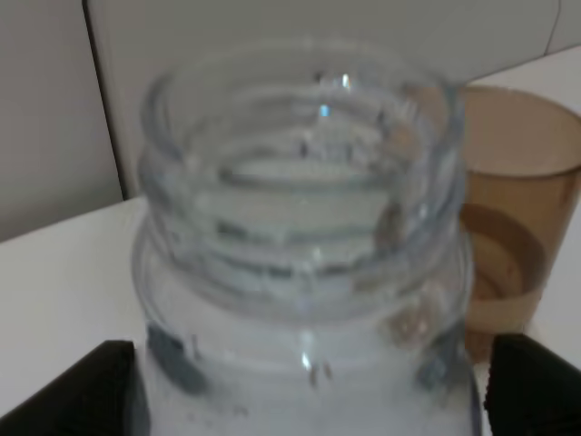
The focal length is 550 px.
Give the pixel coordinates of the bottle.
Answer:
(309, 228)

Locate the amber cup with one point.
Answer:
(522, 209)

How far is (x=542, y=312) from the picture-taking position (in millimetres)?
221
